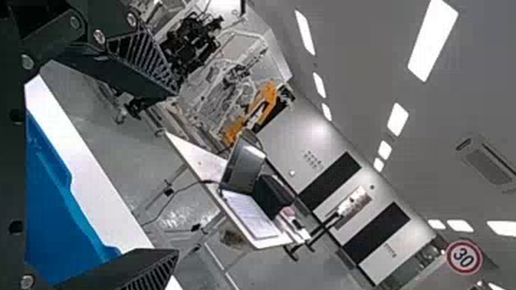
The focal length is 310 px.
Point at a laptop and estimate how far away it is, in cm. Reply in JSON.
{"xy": [246, 161], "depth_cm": 133.1}
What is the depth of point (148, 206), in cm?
132.5
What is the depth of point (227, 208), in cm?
112.6
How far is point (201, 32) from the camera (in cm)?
308.4
